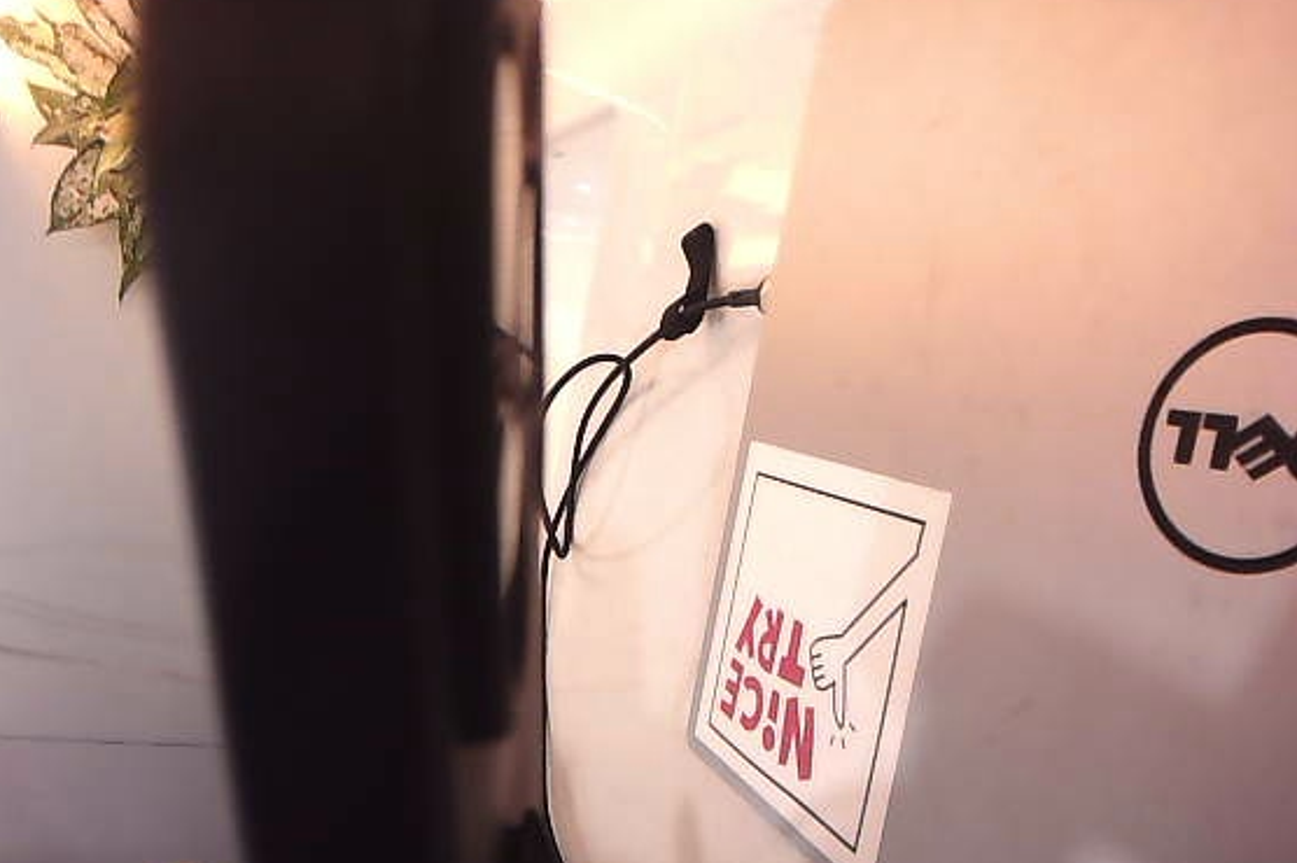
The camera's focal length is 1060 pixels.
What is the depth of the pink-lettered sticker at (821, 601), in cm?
27.2
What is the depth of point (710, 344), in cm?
39.3
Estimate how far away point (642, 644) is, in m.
0.408
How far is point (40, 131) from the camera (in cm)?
99.0
